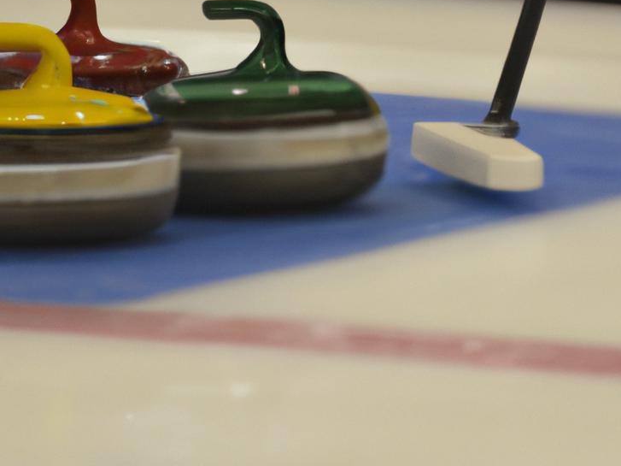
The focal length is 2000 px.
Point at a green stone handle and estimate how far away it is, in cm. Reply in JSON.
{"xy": [266, 42], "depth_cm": 233.4}
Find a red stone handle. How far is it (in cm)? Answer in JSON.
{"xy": [79, 12], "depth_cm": 259.0}
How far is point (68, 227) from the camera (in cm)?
213.5
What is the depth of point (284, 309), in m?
2.07
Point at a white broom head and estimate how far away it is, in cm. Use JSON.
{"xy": [477, 156], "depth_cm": 246.6}
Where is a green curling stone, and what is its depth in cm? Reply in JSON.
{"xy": [269, 128], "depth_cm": 225.5}
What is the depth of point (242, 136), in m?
2.25
